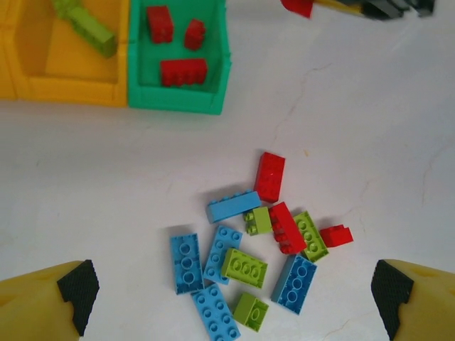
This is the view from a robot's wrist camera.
Question: How much is the width of the light blue brick seen at x=232, y=206? No need to be exact.
Answer: About 21 mm across.

Question: width of the light blue lego seen at x=183, y=245? No need to be exact.
Answer: My estimate is 30 mm.

Question: Between the light blue brick seen at x=232, y=206 and the light blue lego seen at x=183, y=245, what's the distance? No need to be exact.
Answer: Around 74 mm, point to point.

